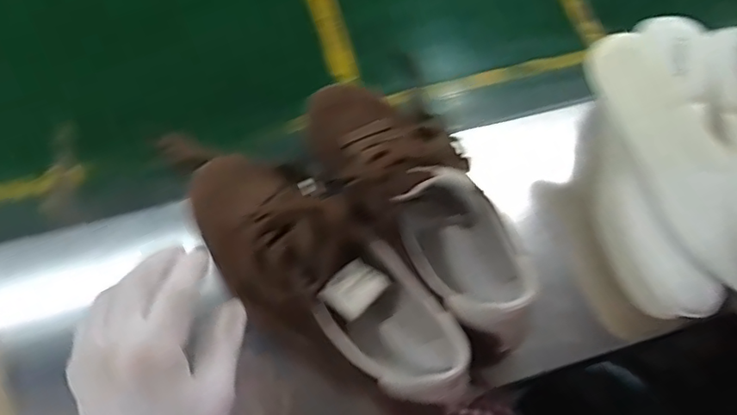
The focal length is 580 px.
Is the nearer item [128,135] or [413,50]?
[413,50]

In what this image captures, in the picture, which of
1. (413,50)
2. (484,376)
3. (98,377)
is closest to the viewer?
(98,377)

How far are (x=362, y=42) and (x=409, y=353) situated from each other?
430 mm

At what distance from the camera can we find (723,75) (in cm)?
48.3

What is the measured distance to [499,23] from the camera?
633mm

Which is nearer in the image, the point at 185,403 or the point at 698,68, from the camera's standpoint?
the point at 185,403

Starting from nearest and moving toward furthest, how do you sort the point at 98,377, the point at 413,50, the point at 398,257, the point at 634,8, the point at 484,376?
the point at 98,377, the point at 398,257, the point at 484,376, the point at 413,50, the point at 634,8

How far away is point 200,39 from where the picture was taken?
2.633 ft

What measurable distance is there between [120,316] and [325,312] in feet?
0.45

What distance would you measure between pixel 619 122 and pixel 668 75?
0.06 m

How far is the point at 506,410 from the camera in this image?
1.833ft

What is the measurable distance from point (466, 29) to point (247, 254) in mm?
375

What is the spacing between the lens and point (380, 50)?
726 millimetres

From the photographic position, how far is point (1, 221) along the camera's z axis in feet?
2.13

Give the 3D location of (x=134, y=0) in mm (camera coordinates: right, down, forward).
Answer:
(-317, -281, 793)

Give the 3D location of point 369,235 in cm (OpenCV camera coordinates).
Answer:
(0.1, 2.0, 42.5)

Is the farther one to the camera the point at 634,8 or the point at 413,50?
the point at 634,8

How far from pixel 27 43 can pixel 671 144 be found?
0.79 m

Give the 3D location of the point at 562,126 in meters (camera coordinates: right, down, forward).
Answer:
(0.264, -0.111, 0.796)

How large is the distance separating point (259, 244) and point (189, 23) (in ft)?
1.64

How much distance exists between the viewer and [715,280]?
447mm

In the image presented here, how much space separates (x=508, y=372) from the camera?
471 mm

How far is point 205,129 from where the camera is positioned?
835 mm
